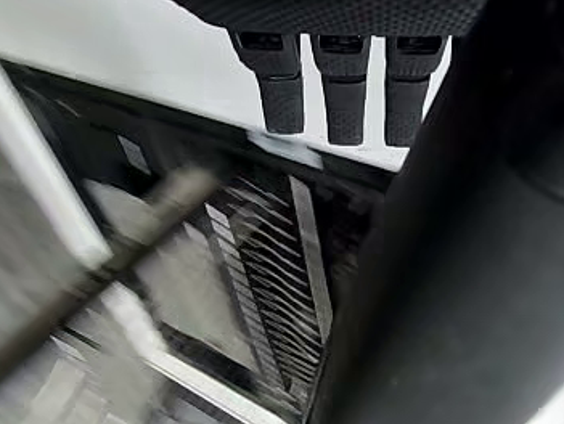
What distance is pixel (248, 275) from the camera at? Approximately 546 millimeters.
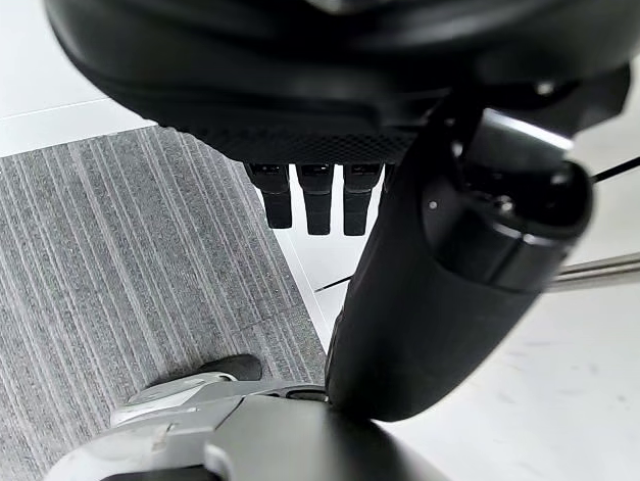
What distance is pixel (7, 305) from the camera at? Approximately 488 millimeters.
